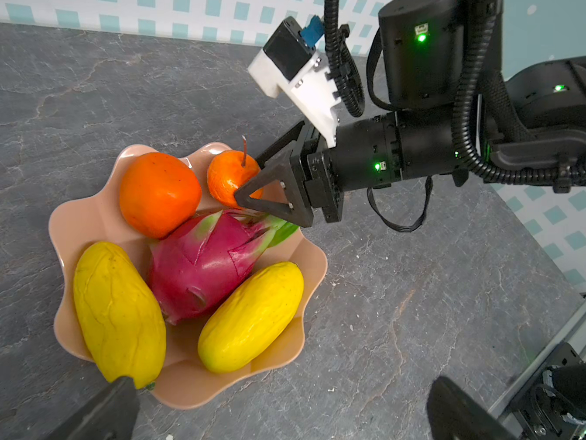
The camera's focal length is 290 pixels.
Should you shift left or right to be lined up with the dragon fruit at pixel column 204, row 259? left
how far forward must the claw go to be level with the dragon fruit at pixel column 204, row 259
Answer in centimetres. 15.1 centimetres
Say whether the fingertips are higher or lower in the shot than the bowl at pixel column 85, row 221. lower
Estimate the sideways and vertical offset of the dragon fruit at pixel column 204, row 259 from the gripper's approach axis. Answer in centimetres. left by 6.2 centimetres / down by 4.7 centimetres
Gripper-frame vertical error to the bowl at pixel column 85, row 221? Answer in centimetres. down by 2.7 centimetres
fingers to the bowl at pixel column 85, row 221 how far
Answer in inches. 9.9 inches
